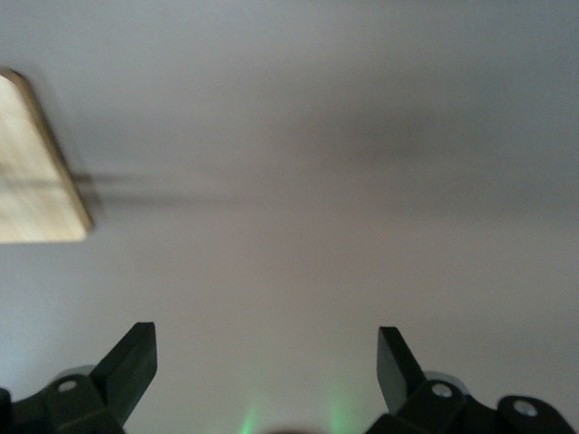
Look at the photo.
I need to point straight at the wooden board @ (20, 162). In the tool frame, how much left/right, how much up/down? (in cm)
Left 21.9 centimeters and up 8.5 centimeters
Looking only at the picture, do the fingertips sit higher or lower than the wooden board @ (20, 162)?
Lower
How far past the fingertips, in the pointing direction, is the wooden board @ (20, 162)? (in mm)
Approximately 160 millimeters
